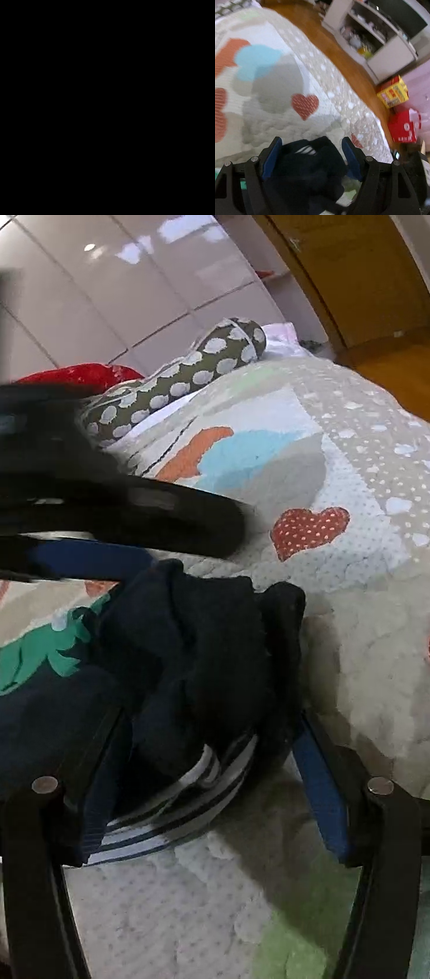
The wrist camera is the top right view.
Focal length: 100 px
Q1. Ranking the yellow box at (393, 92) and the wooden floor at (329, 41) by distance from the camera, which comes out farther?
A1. The wooden floor is more distant.

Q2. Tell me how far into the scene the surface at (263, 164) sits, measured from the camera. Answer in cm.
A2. 6.0 centimetres, roughly.

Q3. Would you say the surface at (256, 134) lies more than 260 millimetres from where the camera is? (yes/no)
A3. no

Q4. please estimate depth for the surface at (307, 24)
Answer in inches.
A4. It's 43.6 inches away.

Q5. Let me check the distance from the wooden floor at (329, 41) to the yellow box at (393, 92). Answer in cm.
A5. Around 97.2 centimetres.

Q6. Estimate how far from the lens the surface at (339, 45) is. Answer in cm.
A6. About 114.1 centimetres.

